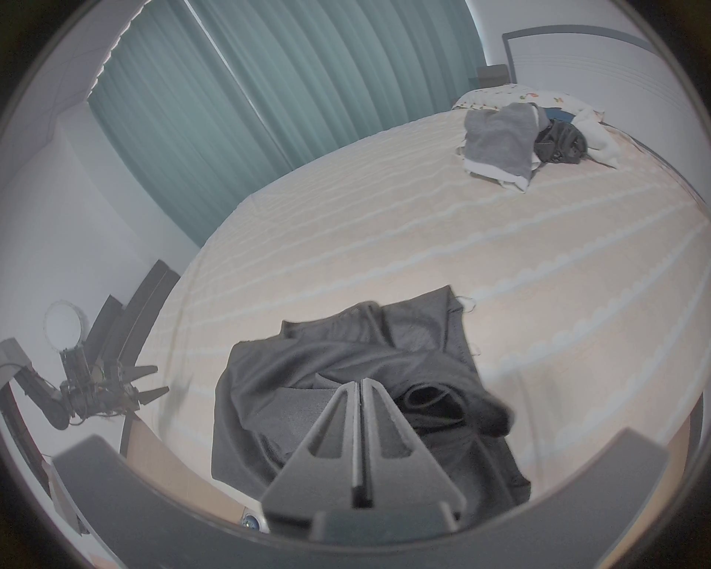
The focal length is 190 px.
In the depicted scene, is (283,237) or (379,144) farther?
(379,144)

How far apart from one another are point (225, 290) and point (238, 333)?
189mm

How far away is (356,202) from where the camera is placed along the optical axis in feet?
1.367

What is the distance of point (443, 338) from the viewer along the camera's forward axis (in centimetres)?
15.8

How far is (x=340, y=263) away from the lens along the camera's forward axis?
0.302 meters

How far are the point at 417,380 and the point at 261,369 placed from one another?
0.491ft

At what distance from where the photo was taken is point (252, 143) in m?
1.227

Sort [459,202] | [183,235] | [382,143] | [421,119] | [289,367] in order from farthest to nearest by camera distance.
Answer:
[183,235] > [421,119] > [382,143] > [459,202] > [289,367]

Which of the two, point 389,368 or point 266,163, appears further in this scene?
point 266,163

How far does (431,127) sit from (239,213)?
1.107 metres

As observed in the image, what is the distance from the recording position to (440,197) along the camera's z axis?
1.005 ft

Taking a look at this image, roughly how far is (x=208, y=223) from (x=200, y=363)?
218.5 cm

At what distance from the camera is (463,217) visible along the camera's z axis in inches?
10.02

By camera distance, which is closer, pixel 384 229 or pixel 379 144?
pixel 384 229

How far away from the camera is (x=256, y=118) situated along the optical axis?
1075 mm

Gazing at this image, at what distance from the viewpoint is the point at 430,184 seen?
0.345 m

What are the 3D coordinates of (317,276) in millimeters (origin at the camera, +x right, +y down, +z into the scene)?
(-60, -14, 306)

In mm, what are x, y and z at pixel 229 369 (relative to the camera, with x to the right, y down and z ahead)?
(-149, 100, 191)

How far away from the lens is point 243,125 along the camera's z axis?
1099mm

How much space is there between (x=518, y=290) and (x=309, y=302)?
26.4 centimetres

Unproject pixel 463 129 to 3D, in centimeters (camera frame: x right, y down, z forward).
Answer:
(38.8, -55.7, 50.9)

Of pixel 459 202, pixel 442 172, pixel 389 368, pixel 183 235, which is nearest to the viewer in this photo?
pixel 389 368

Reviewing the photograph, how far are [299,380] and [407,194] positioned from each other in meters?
0.366
